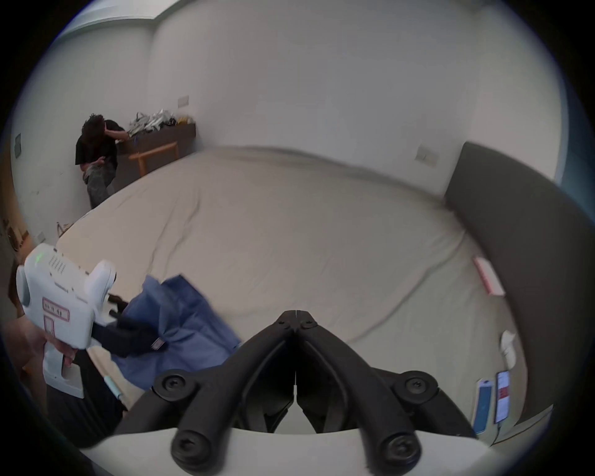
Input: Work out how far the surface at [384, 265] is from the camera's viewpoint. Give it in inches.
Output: approximately 17.4 in
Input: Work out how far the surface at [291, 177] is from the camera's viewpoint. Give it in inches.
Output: approximately 33.3 in
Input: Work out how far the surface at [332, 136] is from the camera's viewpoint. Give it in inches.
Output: approximately 43.0 in
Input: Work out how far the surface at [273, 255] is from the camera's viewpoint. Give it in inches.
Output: approximately 16.8 in
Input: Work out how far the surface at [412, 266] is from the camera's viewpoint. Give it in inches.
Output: approximately 17.5 in
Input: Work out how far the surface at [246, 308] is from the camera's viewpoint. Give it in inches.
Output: approximately 12.3 in
